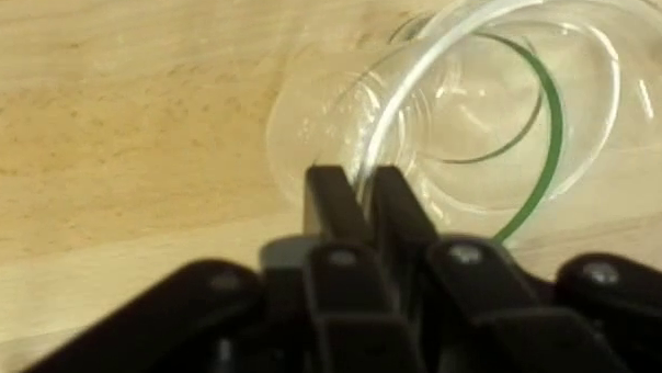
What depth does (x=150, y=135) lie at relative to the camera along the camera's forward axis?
38.7 cm

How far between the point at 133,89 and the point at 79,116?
29mm

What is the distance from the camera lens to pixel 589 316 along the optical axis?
0.121m

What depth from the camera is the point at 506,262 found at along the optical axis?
0.131m

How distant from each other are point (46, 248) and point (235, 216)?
9.5 cm

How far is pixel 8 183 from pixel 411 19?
0.703 feet

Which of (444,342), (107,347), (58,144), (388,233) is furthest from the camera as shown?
(58,144)

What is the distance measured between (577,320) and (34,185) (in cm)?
32.3

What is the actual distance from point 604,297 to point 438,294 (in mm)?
23

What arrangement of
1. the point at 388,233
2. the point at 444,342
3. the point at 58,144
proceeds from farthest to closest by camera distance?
the point at 58,144 → the point at 388,233 → the point at 444,342

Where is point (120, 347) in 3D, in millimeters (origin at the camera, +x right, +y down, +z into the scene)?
(-27, 21, 100)

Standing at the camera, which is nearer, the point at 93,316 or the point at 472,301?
the point at 472,301

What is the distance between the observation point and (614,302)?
12.0 centimetres

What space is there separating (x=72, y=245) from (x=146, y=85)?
8.8 centimetres

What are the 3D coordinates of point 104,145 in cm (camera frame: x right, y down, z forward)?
(-11.0, -2.0, 38.2)

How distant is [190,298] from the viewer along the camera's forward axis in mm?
112

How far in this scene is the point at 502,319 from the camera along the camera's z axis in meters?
0.107

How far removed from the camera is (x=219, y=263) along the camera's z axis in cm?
12.0

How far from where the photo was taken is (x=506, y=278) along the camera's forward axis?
12.6 centimetres

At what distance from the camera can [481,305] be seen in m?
0.115

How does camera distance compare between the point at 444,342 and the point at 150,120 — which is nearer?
the point at 444,342

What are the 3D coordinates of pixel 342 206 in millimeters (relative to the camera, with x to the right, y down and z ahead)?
(2, 4, 149)

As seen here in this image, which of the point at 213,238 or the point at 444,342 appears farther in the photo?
the point at 213,238
